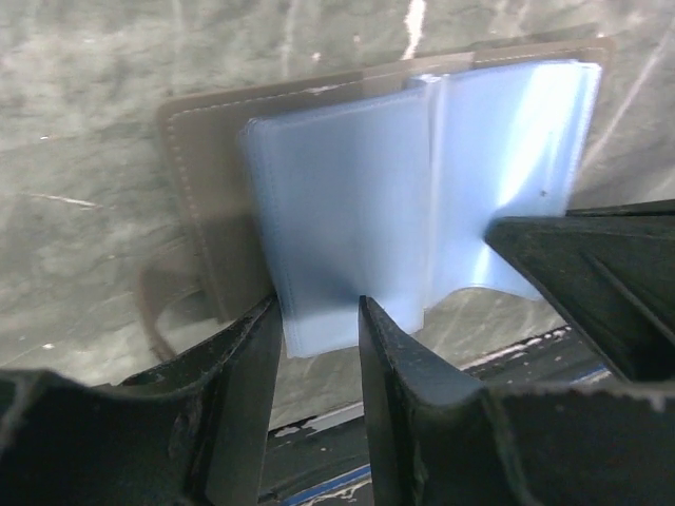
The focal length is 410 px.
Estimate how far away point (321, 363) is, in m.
0.185
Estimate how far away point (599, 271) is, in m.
0.145
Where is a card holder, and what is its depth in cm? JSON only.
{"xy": [341, 173], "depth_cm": 12.8}
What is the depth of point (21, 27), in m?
0.090
